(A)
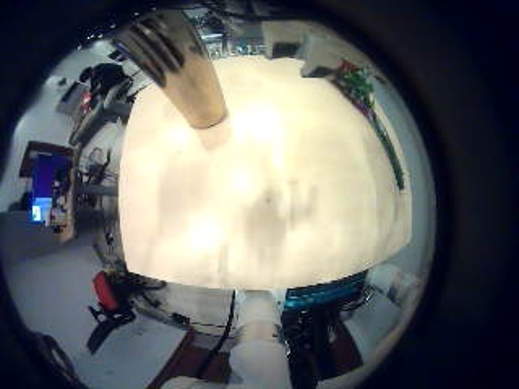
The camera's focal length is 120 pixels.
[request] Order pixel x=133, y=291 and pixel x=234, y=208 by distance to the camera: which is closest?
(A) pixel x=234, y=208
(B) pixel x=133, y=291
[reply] (A) pixel x=234, y=208
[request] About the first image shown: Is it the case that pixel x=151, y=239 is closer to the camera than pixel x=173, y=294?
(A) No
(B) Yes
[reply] (B) Yes
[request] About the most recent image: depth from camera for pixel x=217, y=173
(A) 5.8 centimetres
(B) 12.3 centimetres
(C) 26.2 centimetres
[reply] (C) 26.2 centimetres
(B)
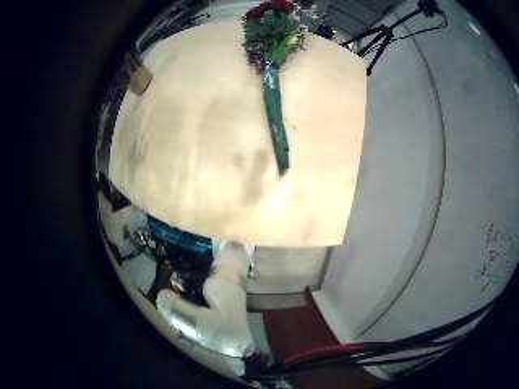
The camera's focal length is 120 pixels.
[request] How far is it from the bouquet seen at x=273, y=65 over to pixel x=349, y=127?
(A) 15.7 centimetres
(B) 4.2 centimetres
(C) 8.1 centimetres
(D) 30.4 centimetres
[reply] (D) 30.4 centimetres
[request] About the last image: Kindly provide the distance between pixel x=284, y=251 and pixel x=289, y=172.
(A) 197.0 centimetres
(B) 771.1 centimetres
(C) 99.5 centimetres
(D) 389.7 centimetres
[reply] (C) 99.5 centimetres
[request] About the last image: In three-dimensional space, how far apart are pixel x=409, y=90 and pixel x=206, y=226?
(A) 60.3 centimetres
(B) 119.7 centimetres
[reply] (B) 119.7 centimetres
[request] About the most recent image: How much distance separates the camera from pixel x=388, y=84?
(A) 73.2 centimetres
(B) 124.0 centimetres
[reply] (A) 73.2 centimetres
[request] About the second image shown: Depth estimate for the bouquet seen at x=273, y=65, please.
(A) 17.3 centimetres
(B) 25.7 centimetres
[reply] (B) 25.7 centimetres
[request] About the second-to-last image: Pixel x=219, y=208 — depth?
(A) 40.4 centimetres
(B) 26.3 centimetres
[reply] (B) 26.3 centimetres
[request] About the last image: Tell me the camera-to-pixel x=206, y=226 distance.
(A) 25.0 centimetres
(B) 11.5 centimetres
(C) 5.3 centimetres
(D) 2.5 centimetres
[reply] (A) 25.0 centimetres
